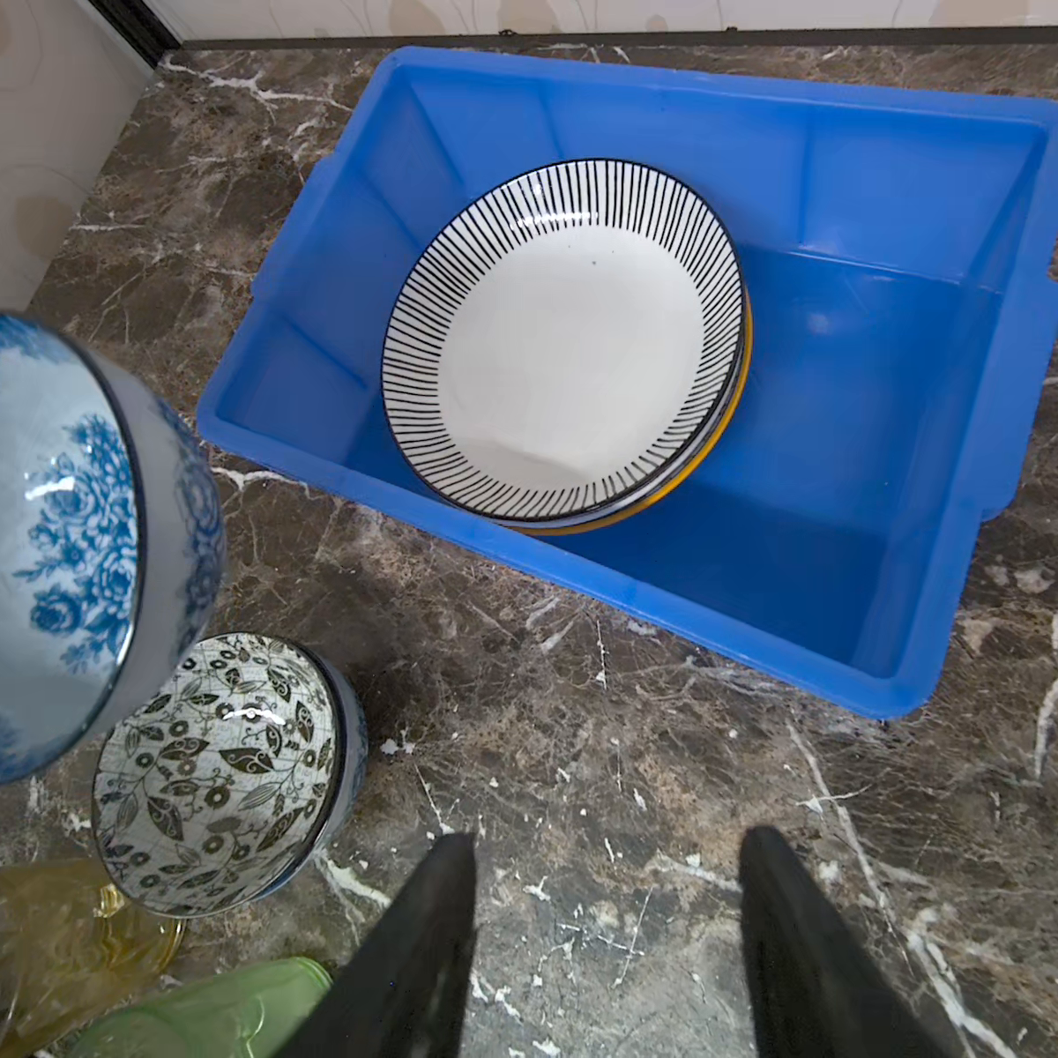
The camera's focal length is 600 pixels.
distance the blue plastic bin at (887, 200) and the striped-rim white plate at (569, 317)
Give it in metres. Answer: 0.175 metres
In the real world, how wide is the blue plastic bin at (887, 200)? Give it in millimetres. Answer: 239 millimetres
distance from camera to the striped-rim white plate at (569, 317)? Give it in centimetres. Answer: 35.2 centimetres
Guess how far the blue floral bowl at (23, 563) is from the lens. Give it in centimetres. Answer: 19.8 centimetres
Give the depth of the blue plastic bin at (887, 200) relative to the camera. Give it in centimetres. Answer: 29.8 centimetres
